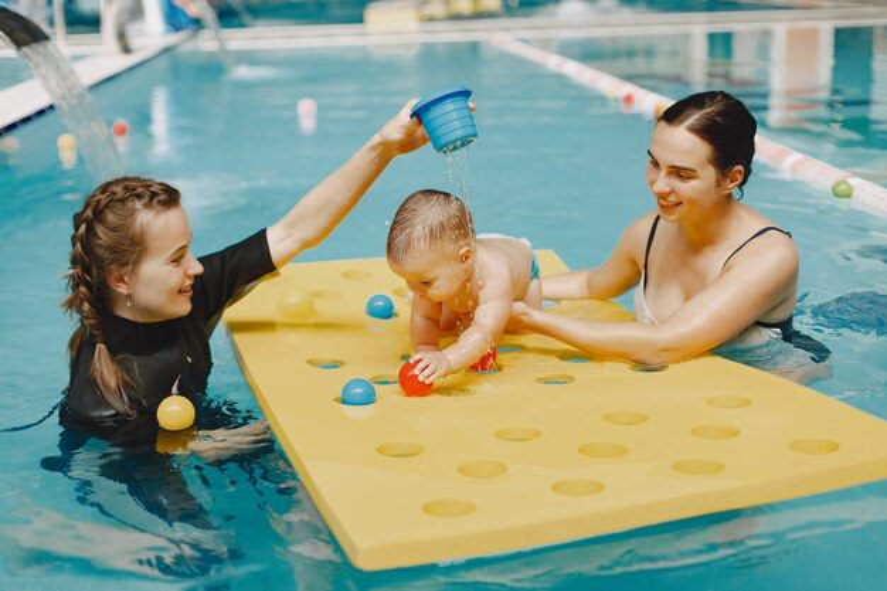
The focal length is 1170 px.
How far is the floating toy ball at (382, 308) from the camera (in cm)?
409.8
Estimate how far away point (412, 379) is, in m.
3.206
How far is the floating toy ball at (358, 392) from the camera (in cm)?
316.2
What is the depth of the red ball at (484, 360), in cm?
349.8
